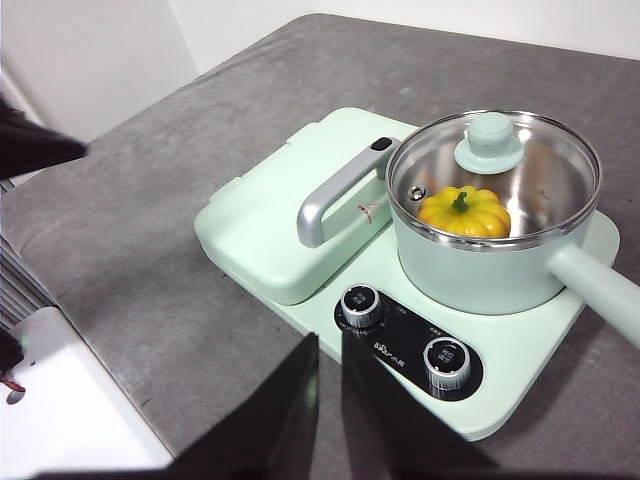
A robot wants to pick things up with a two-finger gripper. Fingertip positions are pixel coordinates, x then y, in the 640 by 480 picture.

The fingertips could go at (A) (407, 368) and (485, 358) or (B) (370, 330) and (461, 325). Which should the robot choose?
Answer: A

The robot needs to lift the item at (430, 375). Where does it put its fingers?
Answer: [[410, 365], [486, 370]]

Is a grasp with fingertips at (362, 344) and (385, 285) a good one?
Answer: No

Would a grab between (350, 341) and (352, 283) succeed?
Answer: Yes

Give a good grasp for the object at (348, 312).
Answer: [[339, 293], [389, 325]]

